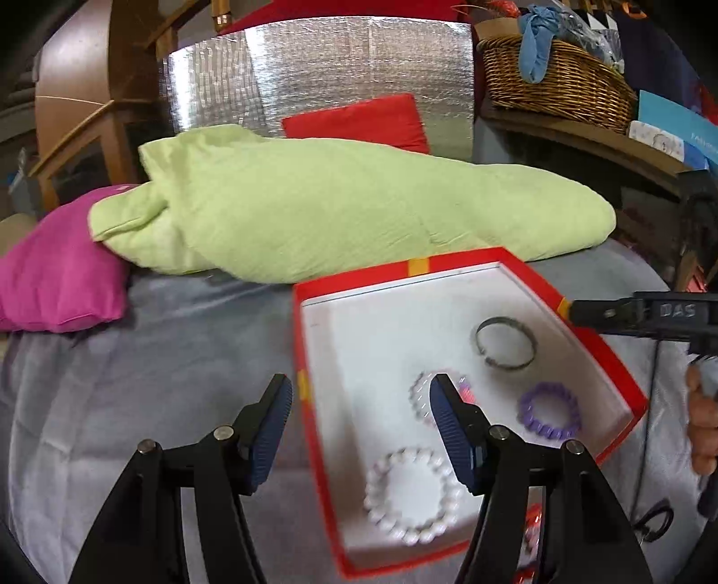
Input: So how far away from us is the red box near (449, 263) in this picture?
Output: Around 31.3 centimetres
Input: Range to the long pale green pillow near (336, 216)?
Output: Around 28.4 centimetres
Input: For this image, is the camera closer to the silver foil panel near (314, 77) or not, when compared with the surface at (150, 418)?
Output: No
